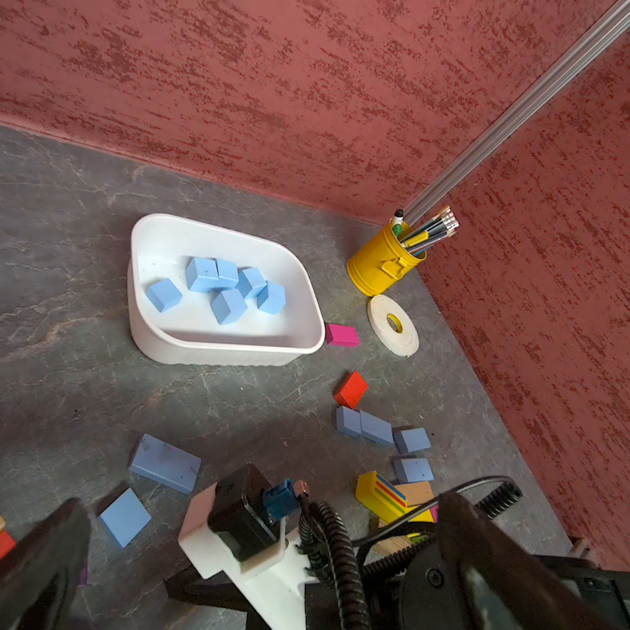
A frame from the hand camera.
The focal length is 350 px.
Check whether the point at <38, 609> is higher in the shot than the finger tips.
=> nope
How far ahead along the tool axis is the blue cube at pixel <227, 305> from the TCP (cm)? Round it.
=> 33 centimeters
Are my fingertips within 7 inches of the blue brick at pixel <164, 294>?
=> nope
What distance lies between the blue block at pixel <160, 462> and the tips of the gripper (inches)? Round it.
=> 10 inches
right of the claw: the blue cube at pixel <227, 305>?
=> nope
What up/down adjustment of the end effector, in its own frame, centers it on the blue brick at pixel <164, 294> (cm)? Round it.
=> 8 centimeters down
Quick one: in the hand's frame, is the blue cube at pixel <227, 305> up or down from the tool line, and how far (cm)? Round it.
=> 10 centimeters down
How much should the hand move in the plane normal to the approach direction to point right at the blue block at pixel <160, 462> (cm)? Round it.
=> 9 centimeters left / 17 centimeters down
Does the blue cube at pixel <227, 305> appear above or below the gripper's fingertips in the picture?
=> above
